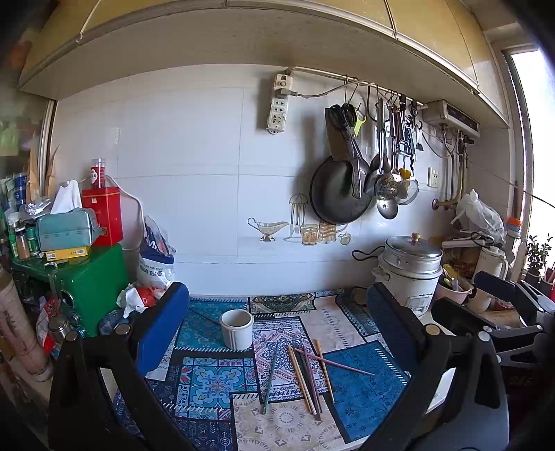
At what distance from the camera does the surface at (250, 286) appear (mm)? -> 744 millimetres.
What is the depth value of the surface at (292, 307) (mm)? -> 756 millimetres.
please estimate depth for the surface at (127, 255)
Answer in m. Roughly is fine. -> 0.63 metres.
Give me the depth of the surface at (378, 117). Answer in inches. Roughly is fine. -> 23 inches.
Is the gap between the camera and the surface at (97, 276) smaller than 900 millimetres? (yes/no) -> Yes.
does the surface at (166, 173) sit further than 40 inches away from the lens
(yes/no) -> No.
